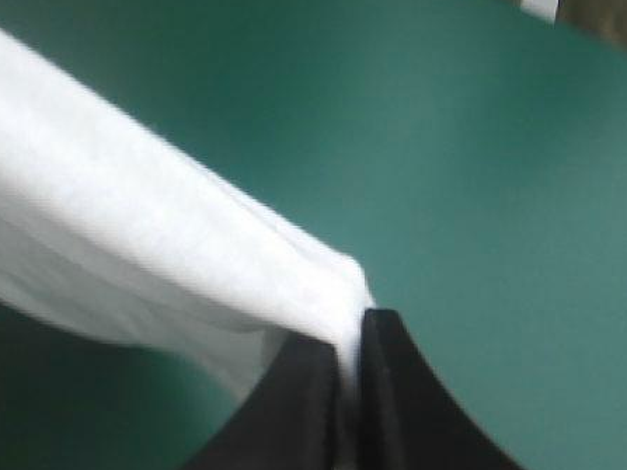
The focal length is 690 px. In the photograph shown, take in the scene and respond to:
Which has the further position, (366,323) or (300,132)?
(300,132)

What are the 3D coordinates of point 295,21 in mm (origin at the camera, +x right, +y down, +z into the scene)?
(-14, -166, 528)

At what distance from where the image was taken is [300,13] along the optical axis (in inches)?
20.98

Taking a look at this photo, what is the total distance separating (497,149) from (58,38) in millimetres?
325

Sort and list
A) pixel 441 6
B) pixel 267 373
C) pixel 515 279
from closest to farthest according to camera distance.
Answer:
pixel 267 373
pixel 515 279
pixel 441 6

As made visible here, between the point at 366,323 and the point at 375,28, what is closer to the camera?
the point at 366,323

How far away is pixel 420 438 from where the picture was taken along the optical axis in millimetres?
81

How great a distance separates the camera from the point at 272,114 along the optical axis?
0.484m

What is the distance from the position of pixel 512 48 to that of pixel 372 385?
0.499 meters

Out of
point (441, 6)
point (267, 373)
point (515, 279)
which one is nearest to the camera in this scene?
point (267, 373)

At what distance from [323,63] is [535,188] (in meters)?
0.179

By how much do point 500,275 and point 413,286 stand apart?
58mm

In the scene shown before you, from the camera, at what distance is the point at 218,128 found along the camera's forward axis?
47.5 centimetres

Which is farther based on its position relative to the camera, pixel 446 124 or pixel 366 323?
pixel 446 124

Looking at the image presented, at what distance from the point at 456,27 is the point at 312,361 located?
0.495 metres

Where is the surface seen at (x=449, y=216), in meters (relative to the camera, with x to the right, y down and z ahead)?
(0.090, -0.012, 0.458)

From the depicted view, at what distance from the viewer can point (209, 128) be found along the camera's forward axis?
1.555 ft

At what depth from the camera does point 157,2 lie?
52.4cm

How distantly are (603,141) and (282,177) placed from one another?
241mm

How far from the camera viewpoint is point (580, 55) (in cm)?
54.4

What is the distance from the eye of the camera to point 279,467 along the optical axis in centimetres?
7.5

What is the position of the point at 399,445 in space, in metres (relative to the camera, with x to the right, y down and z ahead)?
(0.010, 0.023, 0.079)

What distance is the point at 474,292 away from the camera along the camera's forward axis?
435 millimetres
